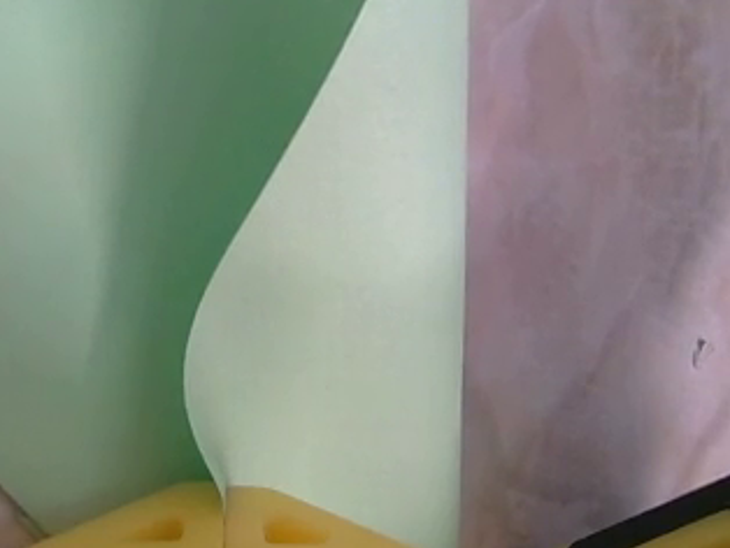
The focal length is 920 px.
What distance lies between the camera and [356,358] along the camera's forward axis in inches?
4.45

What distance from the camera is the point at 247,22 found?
9.5 cm

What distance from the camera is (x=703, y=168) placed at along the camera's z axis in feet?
0.71

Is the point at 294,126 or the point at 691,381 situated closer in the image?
the point at 294,126

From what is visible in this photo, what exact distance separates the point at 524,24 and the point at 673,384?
0.312 feet

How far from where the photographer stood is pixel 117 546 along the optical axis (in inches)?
2.99

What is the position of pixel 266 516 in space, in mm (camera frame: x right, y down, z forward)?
(-9, 22, 84)

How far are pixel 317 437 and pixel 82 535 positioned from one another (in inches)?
1.45

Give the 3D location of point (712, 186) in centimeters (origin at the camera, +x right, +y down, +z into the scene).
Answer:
(7.8, -2.0, 22.1)

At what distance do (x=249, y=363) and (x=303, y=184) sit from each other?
0.02 m

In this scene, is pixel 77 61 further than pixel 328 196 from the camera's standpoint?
No

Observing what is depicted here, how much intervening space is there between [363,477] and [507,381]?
4.2cm

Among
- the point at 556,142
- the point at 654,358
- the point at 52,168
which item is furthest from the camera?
the point at 654,358

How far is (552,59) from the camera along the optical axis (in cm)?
15.7

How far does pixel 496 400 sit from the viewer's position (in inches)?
5.88

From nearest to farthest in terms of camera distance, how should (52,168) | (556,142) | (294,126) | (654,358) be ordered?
(52,168) → (294,126) → (556,142) → (654,358)

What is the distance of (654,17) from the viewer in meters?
0.19

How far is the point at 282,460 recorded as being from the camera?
0.10 m

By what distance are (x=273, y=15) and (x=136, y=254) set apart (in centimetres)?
3.1

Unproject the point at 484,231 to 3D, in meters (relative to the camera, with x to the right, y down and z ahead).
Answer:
(0.018, -0.007, 0.143)

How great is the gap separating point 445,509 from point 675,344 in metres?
0.09

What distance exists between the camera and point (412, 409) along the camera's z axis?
0.407 ft

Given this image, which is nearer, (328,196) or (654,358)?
(328,196)
